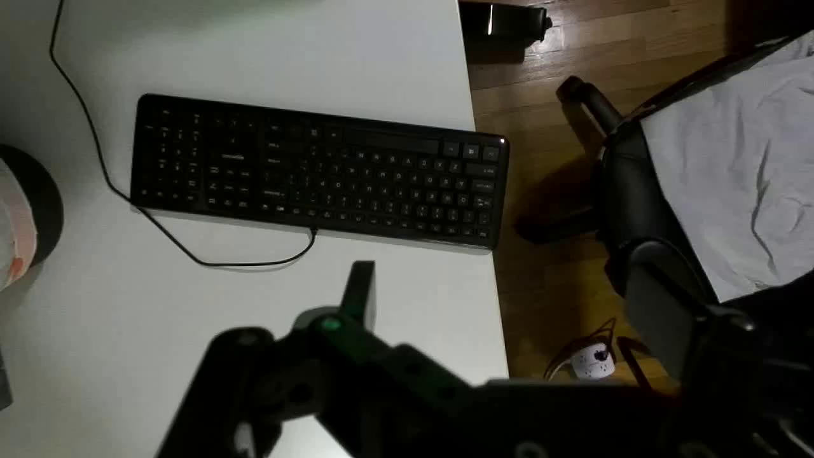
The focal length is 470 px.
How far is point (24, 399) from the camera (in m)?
0.628
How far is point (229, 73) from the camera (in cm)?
56.3
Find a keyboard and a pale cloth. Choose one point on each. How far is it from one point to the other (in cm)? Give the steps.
Keyboard: pixel (305, 168), depth: about 54.9 cm
Pale cloth: pixel (731, 172), depth: about 77.1 cm
Offset in the image plane: about 65.3 cm
Depth offset = 77.1 - 54.9 = 22.2 cm
Distance = sqrt(offset in the image plane^2 + depth offset^2) = sqrt(65.3^2 + 22.2^2) = 69.0 cm
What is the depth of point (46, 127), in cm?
57.0
